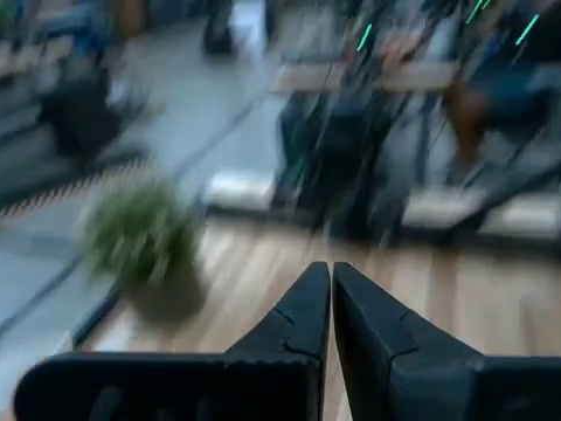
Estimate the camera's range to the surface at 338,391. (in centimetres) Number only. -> 46.2
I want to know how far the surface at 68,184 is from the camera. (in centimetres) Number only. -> 253.2
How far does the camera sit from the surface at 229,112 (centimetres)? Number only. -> 314.9
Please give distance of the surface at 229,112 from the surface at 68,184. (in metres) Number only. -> 1.310
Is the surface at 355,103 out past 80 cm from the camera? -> no
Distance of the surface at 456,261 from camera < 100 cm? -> yes
